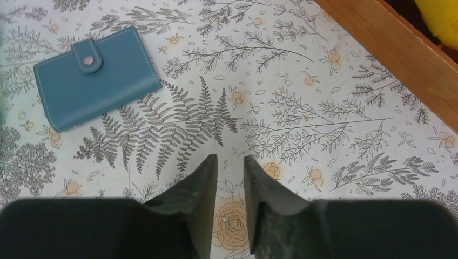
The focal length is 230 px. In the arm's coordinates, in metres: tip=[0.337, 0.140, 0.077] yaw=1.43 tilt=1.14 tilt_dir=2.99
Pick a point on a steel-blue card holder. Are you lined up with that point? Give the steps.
Steel-blue card holder: at (100, 75)
Spot straight below the gripper: (229, 172)
Error right in the picture ≈ -0.120 m
Error up in the picture ≈ 0.087 m
Picture right, in the arm's axes = (cos(yaw), sin(yaw)) = (cos(1.43), sin(1.43)) = (0.140, 0.990)
Picture up, in the arm's axes = (-sin(yaw), cos(yaw)) = (-0.990, 0.140)
Move = error right * picture right + error up * picture up = -0.120 * (0.140, 0.990) + 0.087 * (-0.990, 0.140) = (-0.103, -0.107) m
Goal = tip + move = (0.337, 0.140) + (-0.103, -0.107) = (0.234, 0.033) m
Distance to move = sqrt((-0.103)^2 + (-0.107)^2) = 0.149 m
Lined up (within 0.02 m)? 0.149 >= 0.02, so no
